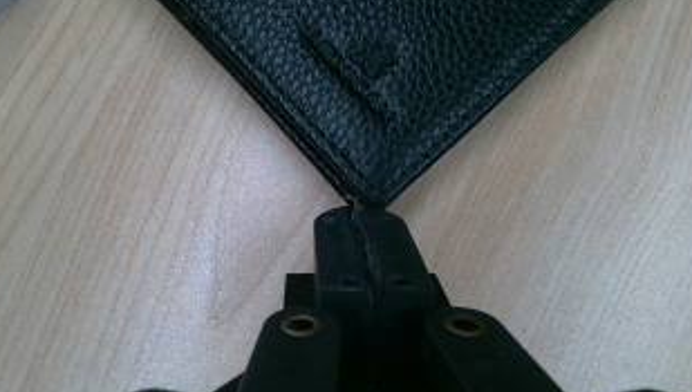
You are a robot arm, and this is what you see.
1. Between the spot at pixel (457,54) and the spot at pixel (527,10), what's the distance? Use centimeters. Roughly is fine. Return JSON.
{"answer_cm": 2}
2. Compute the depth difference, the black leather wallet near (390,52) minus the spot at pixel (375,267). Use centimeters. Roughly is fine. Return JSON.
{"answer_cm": 3}
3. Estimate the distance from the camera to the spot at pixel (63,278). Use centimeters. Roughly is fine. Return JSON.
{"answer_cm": 11}
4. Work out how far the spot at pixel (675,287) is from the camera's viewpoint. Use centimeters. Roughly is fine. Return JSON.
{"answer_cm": 12}
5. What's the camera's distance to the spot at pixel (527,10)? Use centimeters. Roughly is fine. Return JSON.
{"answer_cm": 12}
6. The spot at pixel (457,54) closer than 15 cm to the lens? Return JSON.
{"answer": true}
